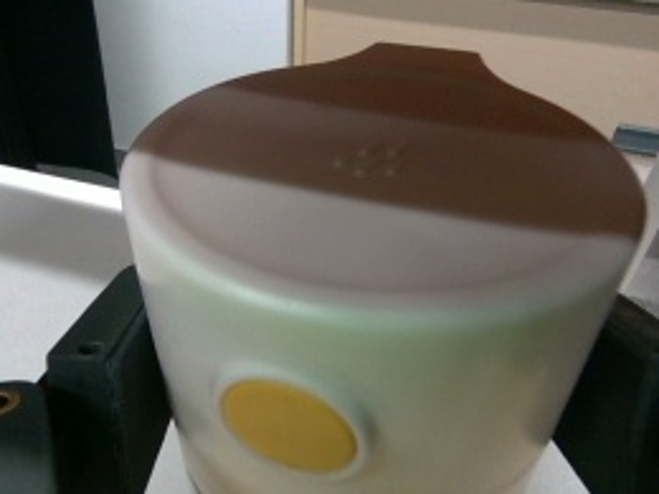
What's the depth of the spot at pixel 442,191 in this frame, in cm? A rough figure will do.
~7 centimetres
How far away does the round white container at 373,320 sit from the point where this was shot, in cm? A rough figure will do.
~5 centimetres
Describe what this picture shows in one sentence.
A pale, rounded container with a brown section on top and a yellow oval on its front sits between two black gripper jaws above a light surface.
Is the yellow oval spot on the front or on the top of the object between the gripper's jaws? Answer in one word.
Front
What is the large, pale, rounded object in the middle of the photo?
A whitish container
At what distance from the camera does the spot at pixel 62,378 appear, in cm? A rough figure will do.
~7 centimetres
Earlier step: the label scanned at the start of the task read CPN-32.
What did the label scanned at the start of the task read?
CPN-32
